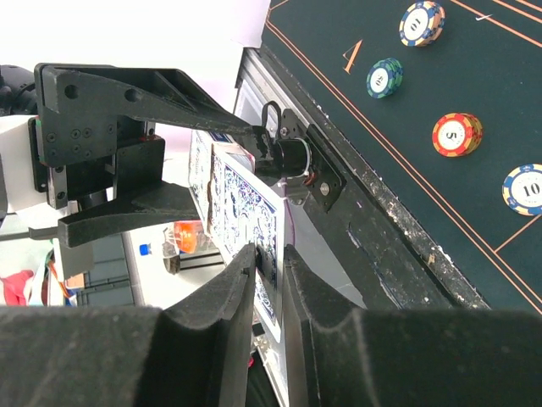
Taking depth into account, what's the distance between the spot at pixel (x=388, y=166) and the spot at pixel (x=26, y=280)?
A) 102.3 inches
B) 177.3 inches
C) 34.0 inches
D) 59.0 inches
A)
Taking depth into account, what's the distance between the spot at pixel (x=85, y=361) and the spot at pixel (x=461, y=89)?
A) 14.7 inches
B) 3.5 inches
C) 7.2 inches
A)
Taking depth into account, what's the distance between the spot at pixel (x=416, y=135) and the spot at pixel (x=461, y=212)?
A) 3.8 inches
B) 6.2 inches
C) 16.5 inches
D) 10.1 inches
A)
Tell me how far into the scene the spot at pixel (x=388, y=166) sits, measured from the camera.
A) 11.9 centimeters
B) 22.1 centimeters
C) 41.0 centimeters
C)
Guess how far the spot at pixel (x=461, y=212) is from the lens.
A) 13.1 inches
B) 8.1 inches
A)
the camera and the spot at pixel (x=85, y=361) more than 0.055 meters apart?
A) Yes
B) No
B)
